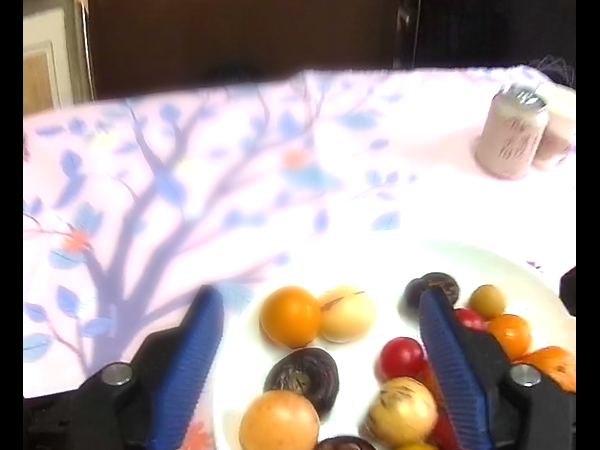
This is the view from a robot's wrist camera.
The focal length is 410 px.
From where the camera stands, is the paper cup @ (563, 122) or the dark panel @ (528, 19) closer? the paper cup
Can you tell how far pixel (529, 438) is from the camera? 59 mm
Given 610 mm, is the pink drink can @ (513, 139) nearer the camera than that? yes
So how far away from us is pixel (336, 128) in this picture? 456 mm
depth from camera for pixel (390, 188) 392 mm
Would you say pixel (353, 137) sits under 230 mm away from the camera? no
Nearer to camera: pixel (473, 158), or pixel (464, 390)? pixel (464, 390)
